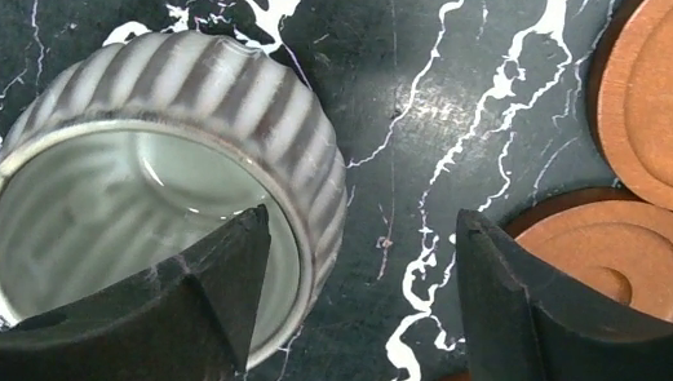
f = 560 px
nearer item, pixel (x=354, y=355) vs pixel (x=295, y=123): Pixel (x=295, y=123).
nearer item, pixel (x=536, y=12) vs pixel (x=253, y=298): Pixel (x=253, y=298).
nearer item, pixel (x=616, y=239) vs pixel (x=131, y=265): Pixel (x=131, y=265).
